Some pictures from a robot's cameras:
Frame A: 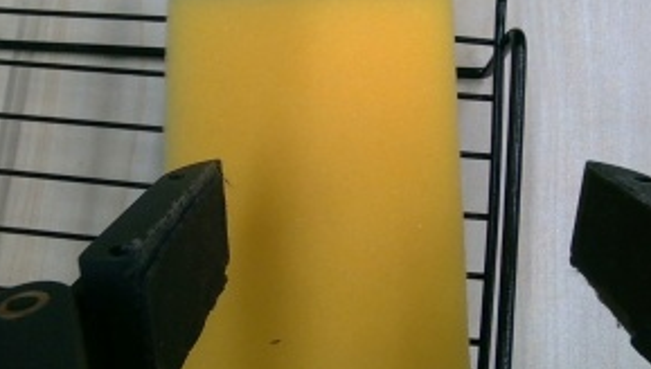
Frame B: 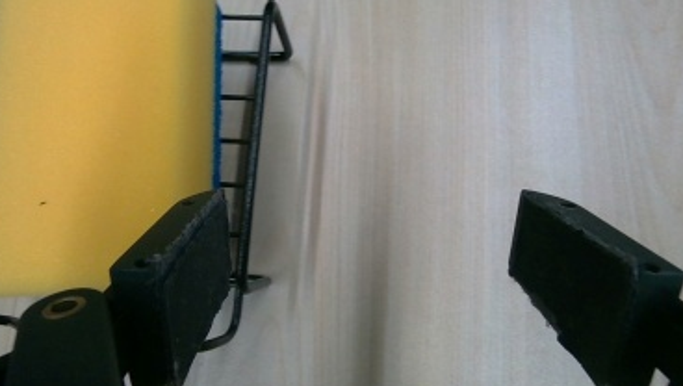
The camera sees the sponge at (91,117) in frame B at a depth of 0.124 m.
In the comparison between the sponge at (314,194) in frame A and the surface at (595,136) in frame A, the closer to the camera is the sponge at (314,194) in frame A.
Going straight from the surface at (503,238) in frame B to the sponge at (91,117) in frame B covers 0.161 m.
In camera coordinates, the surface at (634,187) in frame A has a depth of 0.078 m.
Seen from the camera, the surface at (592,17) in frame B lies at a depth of 0.187 m.
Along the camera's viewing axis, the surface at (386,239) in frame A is 0.110 m out.
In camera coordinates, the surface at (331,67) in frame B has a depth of 0.191 m.
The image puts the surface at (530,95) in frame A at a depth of 0.171 m.
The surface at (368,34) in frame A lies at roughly 0.113 m from the camera.
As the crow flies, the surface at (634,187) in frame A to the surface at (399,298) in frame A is 0.053 m.
